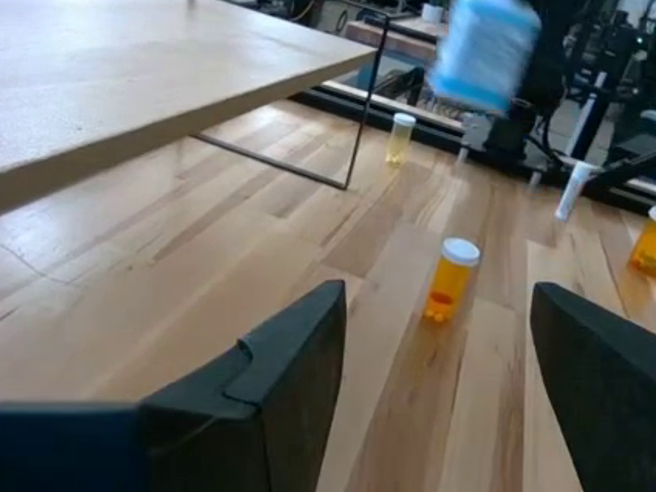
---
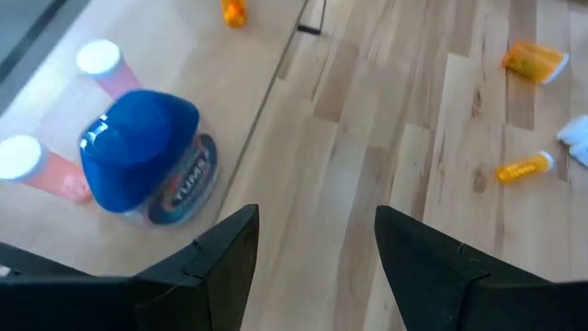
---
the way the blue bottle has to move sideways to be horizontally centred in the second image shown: right.
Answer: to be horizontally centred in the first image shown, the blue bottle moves left.
